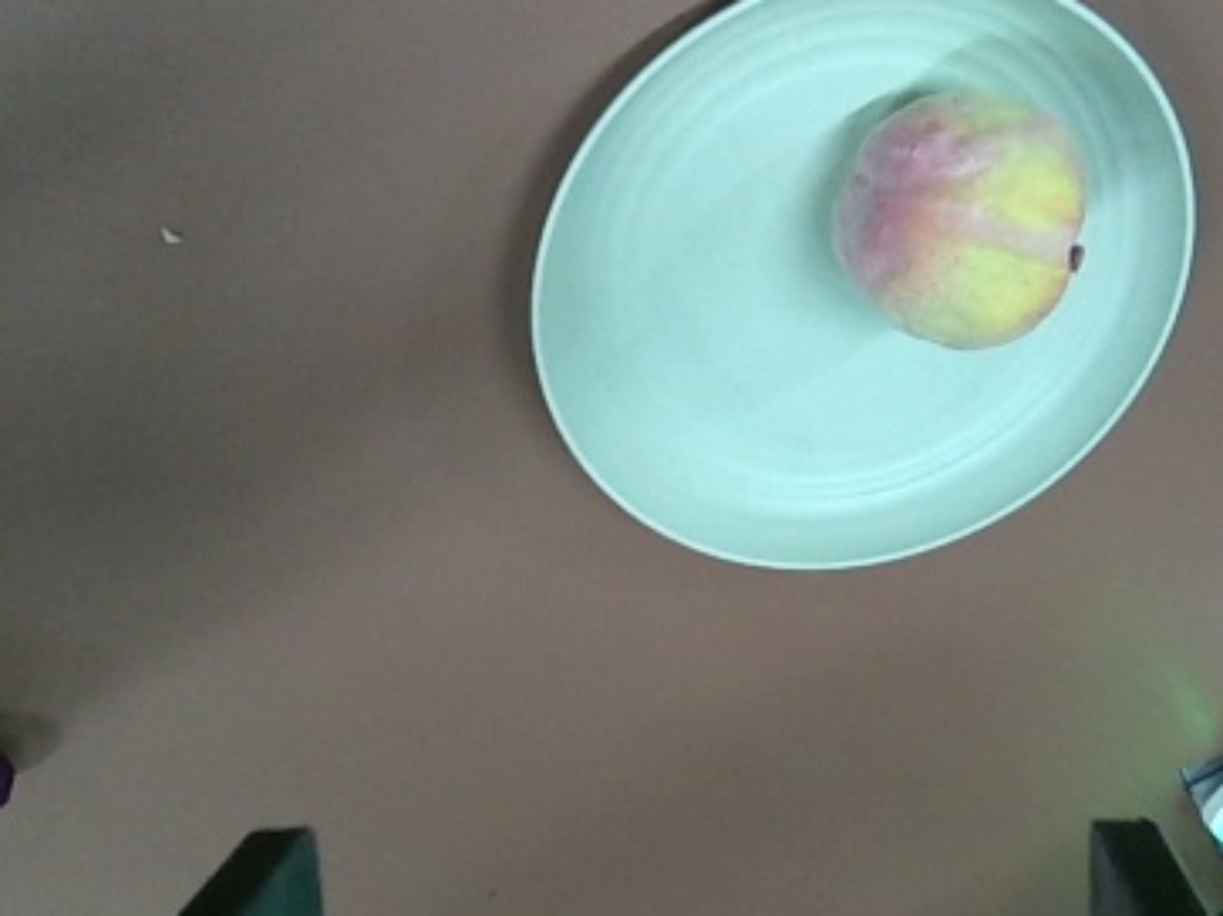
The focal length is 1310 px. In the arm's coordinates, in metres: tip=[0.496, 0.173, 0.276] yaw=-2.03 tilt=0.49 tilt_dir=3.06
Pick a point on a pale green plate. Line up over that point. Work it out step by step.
Pale green plate: pixel (729, 388)
Going straight down, the gripper lands at: (567, 87)
Error right in the picture ≈ 0.045 m
Error up in the picture ≈ -0.111 m
Picture right, in the arm's axes = (cos(yaw), sin(yaw)) = (cos(-2.03), sin(-2.03)) = (-0.443, -0.896)
Picture up, in the arm's axes = (-sin(yaw), cos(yaw)) = (0.896, -0.443)
Move = error right × picture right + error up × picture up = 0.045 × (-0.443, -0.896) + (-0.111) × (0.896, -0.443) = (-0.119, 0.009) m
Target = tip + move = (0.496, 0.173) + (-0.119, 0.009) = (0.377, 0.182) m
Distance to move = √((-0.119)² + 0.009²) = 0.119 m
Lined up before moving (within 0.02 m)? 0.119 ≥ 0.02, so no
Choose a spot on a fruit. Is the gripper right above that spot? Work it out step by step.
Fruit: pixel (961, 203)
Going straight down, the gripper lands at: (567, 87)
Error right in the picture ≈ 0.104 m
Error up in the picture ≈ -0.020 m
Picture right, in the arm's axes = (cos(yaw), sin(yaw)) = (cos(-2.03), sin(-2.03)) = (-0.443, -0.896)
Picture up, in the arm's axes = (-sin(yaw), cos(yaw)) = (0.896, -0.443)
Move = error right × picture right + error up × picture up = 0.104 × (-0.443, -0.896) + (-0.020) × (0.896, -0.443) = (-0.064, -0.084) m
Target = tip + move = (0.496, 0.173) + (-0.064, -0.084) = (0.432, 0.089) m
Distance to move = √((-0.064)² + (-0.084)²) = 0.106 m
Lined up (within 0.02 m)? 0.106 ≥ 0.02, so no
